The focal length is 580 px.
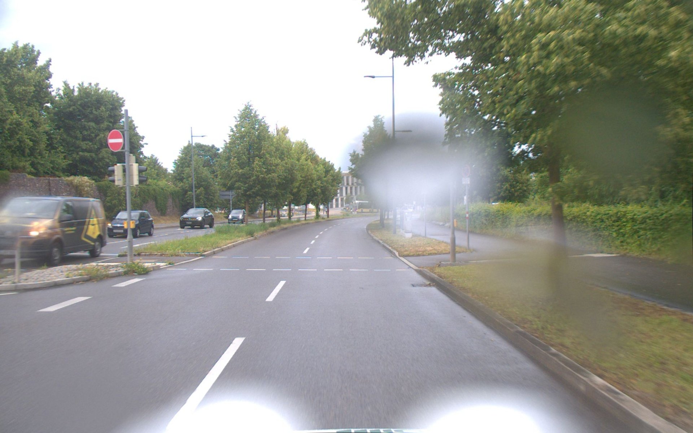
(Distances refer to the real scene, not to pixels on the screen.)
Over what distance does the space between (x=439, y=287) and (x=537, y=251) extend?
8732 millimetres

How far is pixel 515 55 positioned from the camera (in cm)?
690

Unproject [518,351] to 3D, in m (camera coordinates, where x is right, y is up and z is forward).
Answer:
(1.87, -1.48, 6.53)

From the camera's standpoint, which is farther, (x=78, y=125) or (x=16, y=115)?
(x=78, y=125)

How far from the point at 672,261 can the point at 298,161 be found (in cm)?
4322

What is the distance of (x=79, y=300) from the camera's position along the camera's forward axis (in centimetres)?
1024

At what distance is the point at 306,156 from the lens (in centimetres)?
5533

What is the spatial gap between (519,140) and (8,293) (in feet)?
31.9

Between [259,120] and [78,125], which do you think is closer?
[259,120]

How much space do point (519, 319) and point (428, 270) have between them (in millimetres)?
6641

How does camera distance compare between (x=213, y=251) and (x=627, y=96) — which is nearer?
(x=627, y=96)

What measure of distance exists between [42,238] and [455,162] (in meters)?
12.5

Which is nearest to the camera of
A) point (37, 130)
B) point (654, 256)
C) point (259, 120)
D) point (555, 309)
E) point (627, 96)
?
point (627, 96)

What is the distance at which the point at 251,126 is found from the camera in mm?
37749

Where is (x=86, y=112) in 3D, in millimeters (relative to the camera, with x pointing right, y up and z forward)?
(-24618, 8871, 54085)

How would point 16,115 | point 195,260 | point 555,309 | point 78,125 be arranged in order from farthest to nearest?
point 78,125 > point 16,115 > point 195,260 > point 555,309

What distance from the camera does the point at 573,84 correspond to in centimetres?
618

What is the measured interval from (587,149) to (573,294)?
2.47m

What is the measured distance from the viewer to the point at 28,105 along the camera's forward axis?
48.0m

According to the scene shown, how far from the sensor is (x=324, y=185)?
7148 cm

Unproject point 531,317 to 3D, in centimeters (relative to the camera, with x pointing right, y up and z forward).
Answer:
(246, -136, 797)

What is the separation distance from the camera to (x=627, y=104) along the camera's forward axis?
24.8 feet

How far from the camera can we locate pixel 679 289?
9687mm
